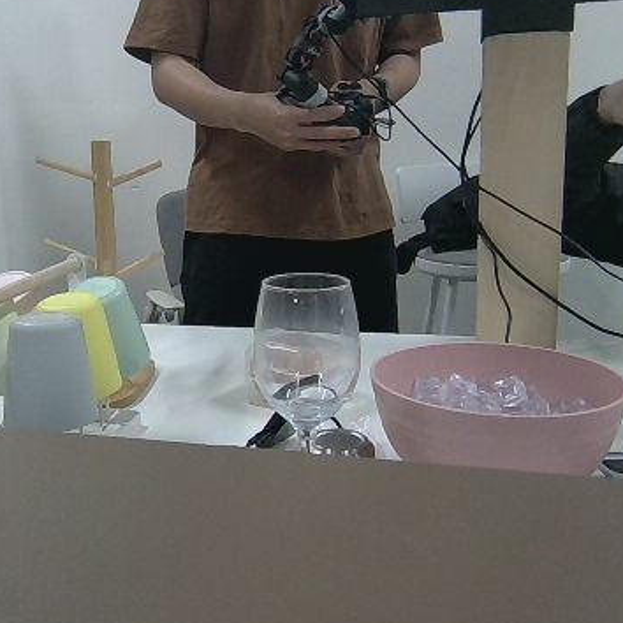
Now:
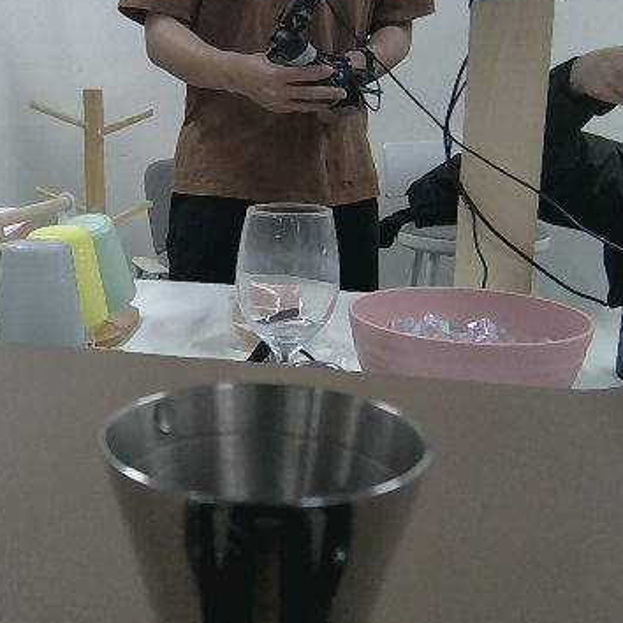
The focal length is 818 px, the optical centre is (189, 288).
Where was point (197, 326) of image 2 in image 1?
[215, 379]
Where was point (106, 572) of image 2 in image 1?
out of view
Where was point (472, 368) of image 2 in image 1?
[503, 441]
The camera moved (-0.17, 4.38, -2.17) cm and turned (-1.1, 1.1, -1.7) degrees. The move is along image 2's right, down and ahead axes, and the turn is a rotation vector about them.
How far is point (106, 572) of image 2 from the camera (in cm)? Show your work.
In image 1: out of view, so can't triangulate
Depth ≈ 29.8 cm
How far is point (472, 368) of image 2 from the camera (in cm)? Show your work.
In image 1: (503, 441)
Lens distortion: small
With the camera's turn undone = (503, 441) rotated by (1.1, -1.1, 1.7) degrees = (480, 433)
Disparity in y = 433 − 368 = 65 px
Pixels from centre = 433 − 288 = 145 px
Depth = (focal length × move down − pixels from centre × move ahead) ÷ disparity = (818 × 4.38 − 145 × (-2.17)) ÷ 65 = (3582.84 − (-314.65)) ÷ 65 = 3897.49 ÷ 65 = 60.0 cm
